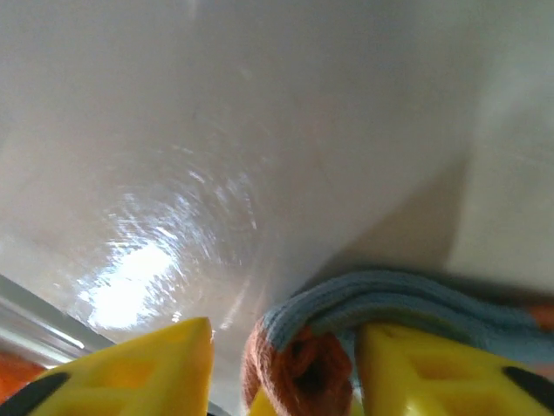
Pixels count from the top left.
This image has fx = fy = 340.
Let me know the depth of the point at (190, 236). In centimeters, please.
8.7 cm
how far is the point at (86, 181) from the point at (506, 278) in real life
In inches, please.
3.8 in
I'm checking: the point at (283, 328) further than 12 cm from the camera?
No
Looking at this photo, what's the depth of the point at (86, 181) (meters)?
0.076 m
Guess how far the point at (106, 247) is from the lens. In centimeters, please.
10.1 cm
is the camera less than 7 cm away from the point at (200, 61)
Yes
